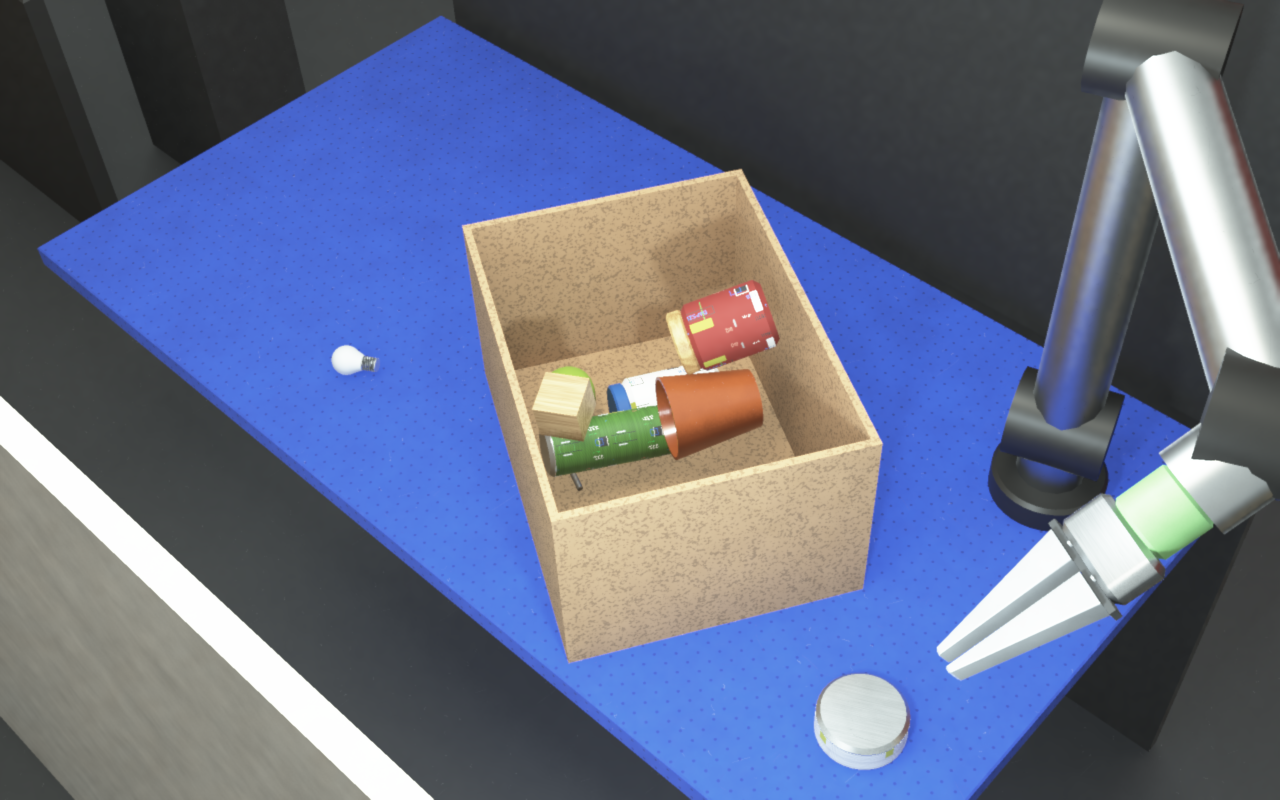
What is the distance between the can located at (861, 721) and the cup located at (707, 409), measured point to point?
Taking depth into account, the can located at (861, 721) and the cup located at (707, 409) are 0.3 m apart.
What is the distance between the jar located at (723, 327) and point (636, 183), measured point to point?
Taking depth into account, the jar located at (723, 327) and point (636, 183) are 0.5 m apart.
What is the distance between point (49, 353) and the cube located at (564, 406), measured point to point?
Taking depth into account, point (49, 353) and the cube located at (564, 406) are 1.5 m apart.
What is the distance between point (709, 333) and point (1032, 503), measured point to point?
Taking depth into account, point (709, 333) and point (1032, 503) are 0.4 m apart.
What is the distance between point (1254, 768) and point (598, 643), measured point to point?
Taking depth into account, point (1254, 768) and point (598, 643) are 1.1 m apart.
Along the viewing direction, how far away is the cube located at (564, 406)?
The distance between the lens and the cube located at (564, 406) is 1.5 m.
